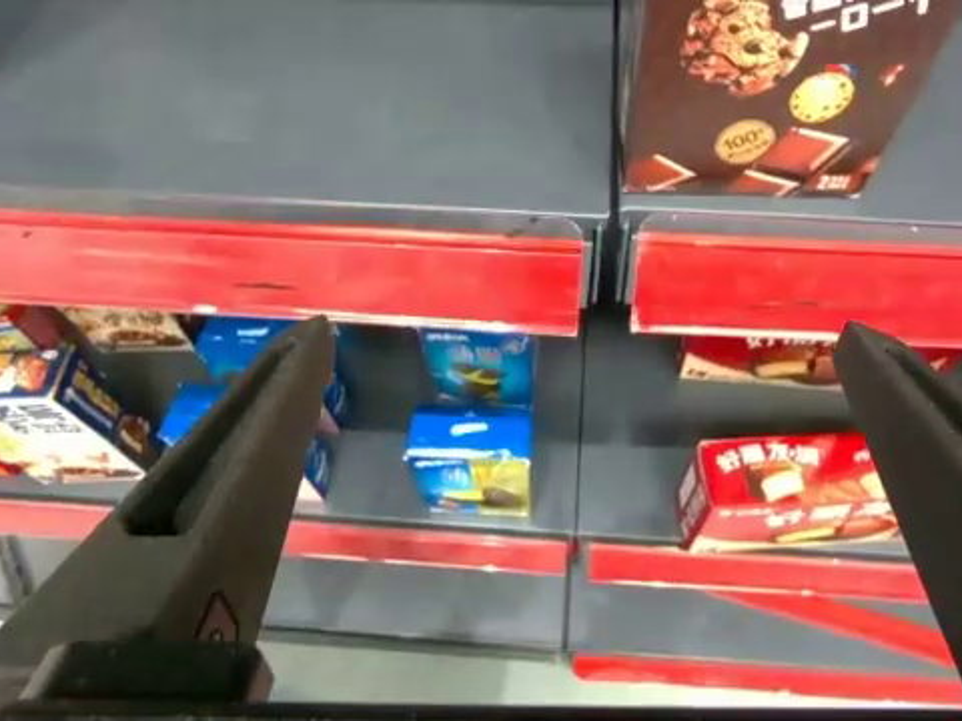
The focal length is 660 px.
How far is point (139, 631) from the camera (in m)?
0.065
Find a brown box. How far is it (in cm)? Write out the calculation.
Location: (784, 91)
Opposite edges: (626, 99), (914, 99)
Apparent size = 914 - 626 = 288 px
Actual size ≈ 8.9 cm
Distance from the camera = focal length * actual size / apparent size = 660 * 8.9 / 288 = 20.4 cm
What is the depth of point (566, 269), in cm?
24.5
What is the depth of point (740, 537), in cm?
53.1
